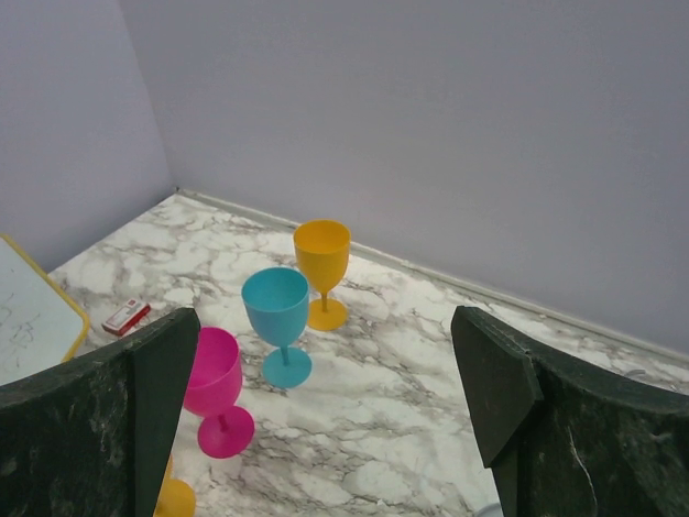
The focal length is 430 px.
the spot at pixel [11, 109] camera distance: 72.0cm
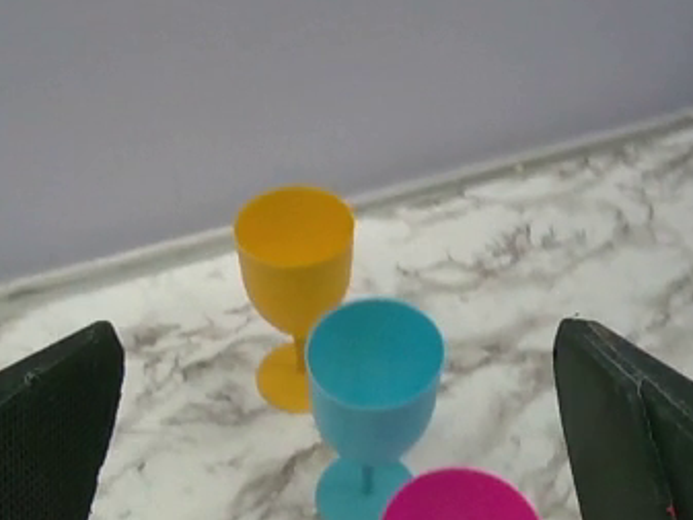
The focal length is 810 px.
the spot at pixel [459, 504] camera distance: 42.7cm
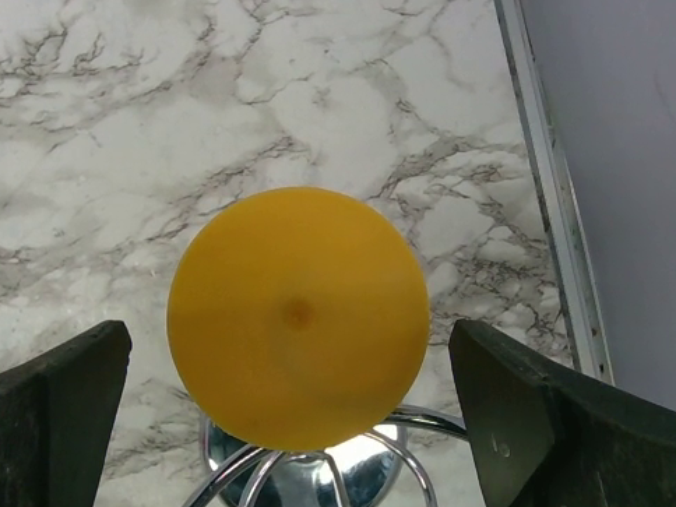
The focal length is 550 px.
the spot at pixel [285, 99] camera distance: 39.8cm
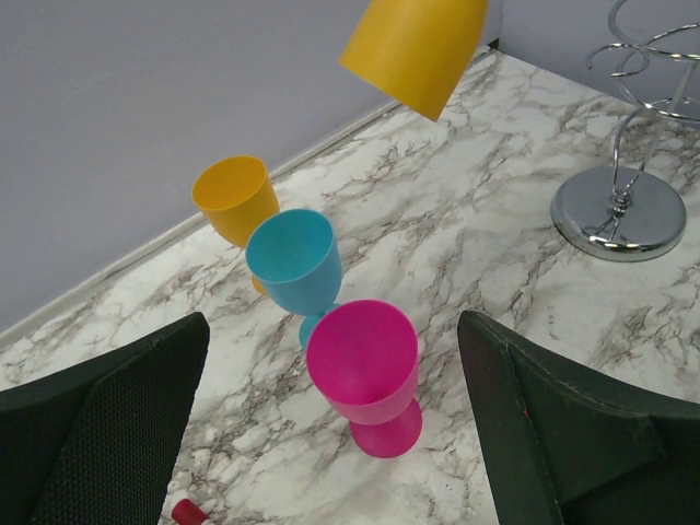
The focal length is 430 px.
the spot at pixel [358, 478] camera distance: 41.0cm
